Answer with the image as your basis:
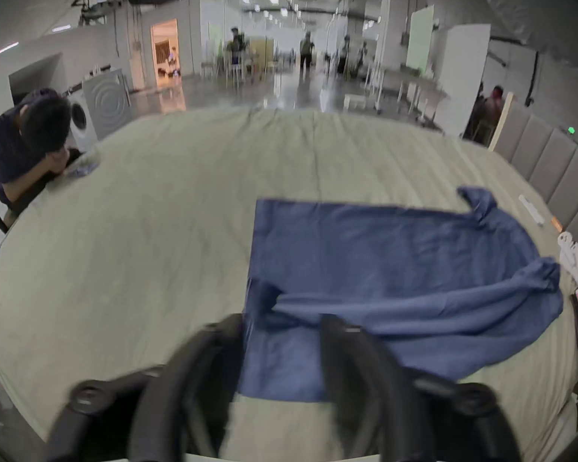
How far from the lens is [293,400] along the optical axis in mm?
159

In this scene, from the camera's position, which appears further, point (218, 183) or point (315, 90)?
point (315, 90)

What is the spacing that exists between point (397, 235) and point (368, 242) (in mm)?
57

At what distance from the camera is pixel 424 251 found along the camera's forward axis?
11.41 inches

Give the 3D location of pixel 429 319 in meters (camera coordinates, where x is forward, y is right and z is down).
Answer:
(0.212, 0.172, 0.109)

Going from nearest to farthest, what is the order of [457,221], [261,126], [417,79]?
[457,221] → [261,126] → [417,79]

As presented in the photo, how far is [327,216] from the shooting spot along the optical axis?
0.33m

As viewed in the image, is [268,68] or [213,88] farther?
[268,68]

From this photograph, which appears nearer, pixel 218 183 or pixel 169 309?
pixel 169 309

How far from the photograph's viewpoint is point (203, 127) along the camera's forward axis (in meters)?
0.62

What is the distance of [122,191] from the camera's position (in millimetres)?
366

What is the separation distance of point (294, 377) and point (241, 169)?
386 millimetres

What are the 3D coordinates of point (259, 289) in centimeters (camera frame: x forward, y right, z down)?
(23.9, -3.4, 6.8)

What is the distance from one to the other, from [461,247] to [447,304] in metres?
0.15

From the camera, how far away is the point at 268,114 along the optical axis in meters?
0.72

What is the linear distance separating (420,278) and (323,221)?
168 mm

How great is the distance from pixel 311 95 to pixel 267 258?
3875 millimetres

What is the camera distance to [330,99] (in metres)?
3.17

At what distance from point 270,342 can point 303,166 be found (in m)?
0.36

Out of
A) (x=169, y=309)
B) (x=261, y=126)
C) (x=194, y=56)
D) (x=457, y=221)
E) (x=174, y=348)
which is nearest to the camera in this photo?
(x=174, y=348)

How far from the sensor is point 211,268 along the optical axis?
0.840ft

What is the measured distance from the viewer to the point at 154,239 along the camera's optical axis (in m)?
0.28

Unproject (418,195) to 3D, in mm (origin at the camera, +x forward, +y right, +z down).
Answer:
(396, 275, -74)
